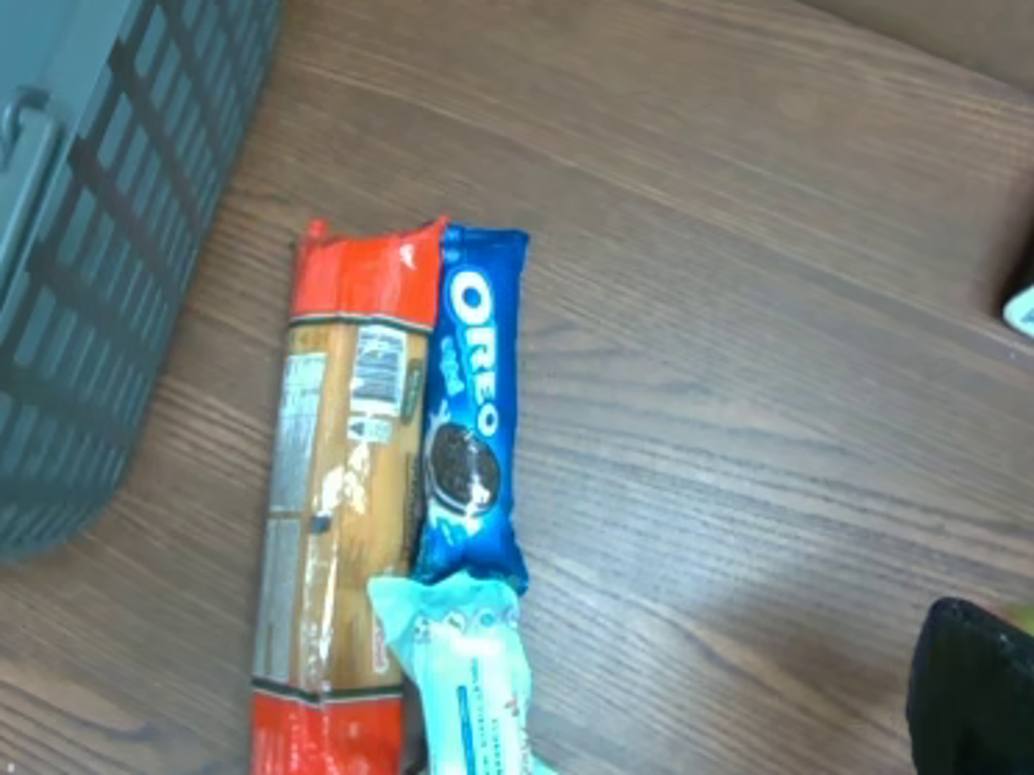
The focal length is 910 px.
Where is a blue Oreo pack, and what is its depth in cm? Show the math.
Position in the image: (468, 398)
Opposite edges: (471, 574), (481, 230)
Size in the image = sqrt((481 - 471)**2 + (574 - 230)**2) = 344 px
Physical size ~ 18.1 cm
Distance from the camera = focal length * physical size / size in the image = 910 * 18.1 / 344 = 47.9 cm
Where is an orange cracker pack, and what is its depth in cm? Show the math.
Position in the image: (326, 712)
Opposite edges: (267, 514), (412, 523)
Size in the image = sqrt((412 - 267)**2 + (523 - 514)**2) = 145 px
Physical size ~ 7.1 cm
Distance from the camera = focal length * physical size / size in the image = 910 * 7.1 / 145 = 44.6 cm
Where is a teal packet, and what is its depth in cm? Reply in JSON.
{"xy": [451, 620], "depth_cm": 42.3}
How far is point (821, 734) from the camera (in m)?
0.45
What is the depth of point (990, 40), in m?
0.53
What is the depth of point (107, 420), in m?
0.40
